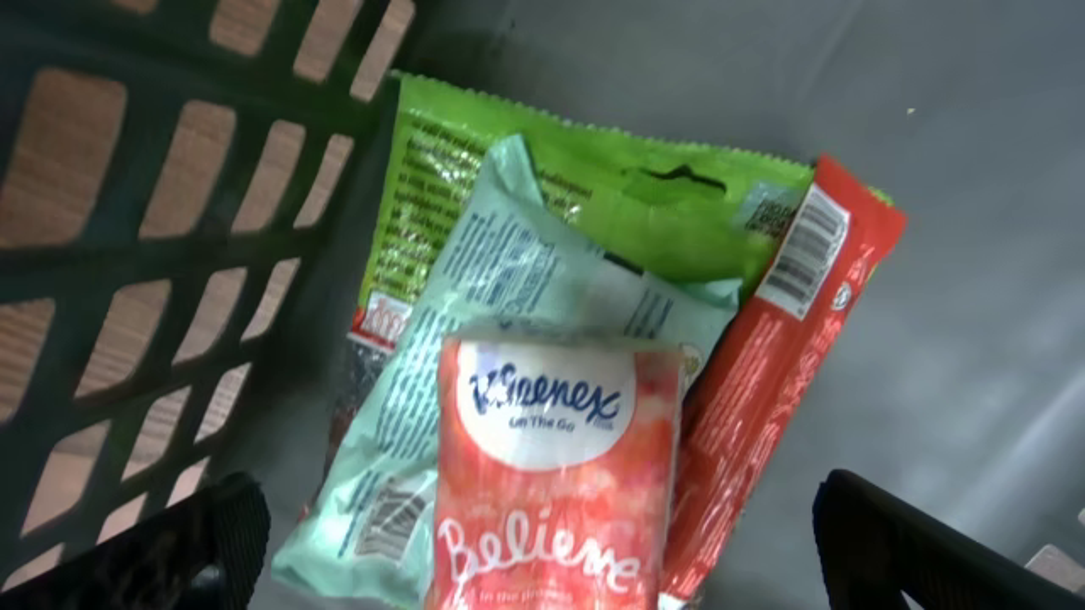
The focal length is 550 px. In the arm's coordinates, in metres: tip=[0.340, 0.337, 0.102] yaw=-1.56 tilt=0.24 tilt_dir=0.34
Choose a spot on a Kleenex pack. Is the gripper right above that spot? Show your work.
Kleenex pack: at (560, 475)
Going straight down, the gripper lands at: (543, 468)
Error right in the picture ≈ 0.004 m
Error up in the picture ≈ -0.002 m
Picture right, in the arm's axes = (cos(yaw), sin(yaw)) = (cos(-1.56), sin(-1.56)) = (0.011, -1.000)
Picture up, in the arm's axes = (-sin(yaw), cos(yaw)) = (1.000, 0.011)
Move = error right × picture right + error up × picture up = 0.004 × (0.011, -1.000) + (-0.002) × (1.000, 0.011) = (-0.002, -0.004) m
Target = tip + move = (0.340, 0.337) + (-0.002, -0.004) = (0.338, 0.333) m
Distance to move = √((-0.002)² + (-0.004)²) = 0.004 m
Lined up (within 0.02 m)? 0.004 < 0.02, so yes
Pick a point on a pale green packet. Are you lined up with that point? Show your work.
Pale green packet: at (494, 288)
Going straight down, the gripper lands at: (543, 468)
Error right in the picture ≈ -0.016 m
Error up in the picture ≈ 0.027 m
Picture right, in the arm's axes = (cos(yaw), sin(yaw)) = (cos(-1.56), sin(-1.56)) = (0.011, -1.000)
Picture up, in the arm's axes = (-sin(yaw), cos(yaw)) = (1.000, 0.011)
Move = error right × picture right + error up × picture up = -0.016 × (0.011, -1.000) + 0.027 × (1.000, 0.011) = (0.027, 0.016) m
Target = tip + move = (0.340, 0.337) + (0.027, 0.016) = (0.367, 0.353) m
Distance to move = √(0.027² + 0.016²) = 0.031 m
Lined up (within 0.02 m)? 0.031 ≥ 0.02, so no
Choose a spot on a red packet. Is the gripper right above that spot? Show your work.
Red packet: at (763, 373)
Going straight down, the gripper lands at: (543, 468)
Error right in the picture ≈ 0.054 m
Error up in the picture ≈ 0.006 m
Picture right, in the arm's axes = (cos(yaw), sin(yaw)) = (cos(-1.56), sin(-1.56)) = (0.011, -1.000)
Picture up, in the arm's axes = (-sin(yaw), cos(yaw)) = (1.000, 0.011)
Move = error right × picture right + error up × picture up = 0.054 × (0.011, -1.000) + 0.006 × (1.000, 0.011) = (0.007, -0.054) m
Target = tip + move = (0.340, 0.337) + (0.007, -0.054) = (0.347, 0.283) m
Distance to move = √(0.007² + (-0.054)²) = 0.054 m
Lined up (within 0.02 m)? 0.054 ≥ 0.02, so no
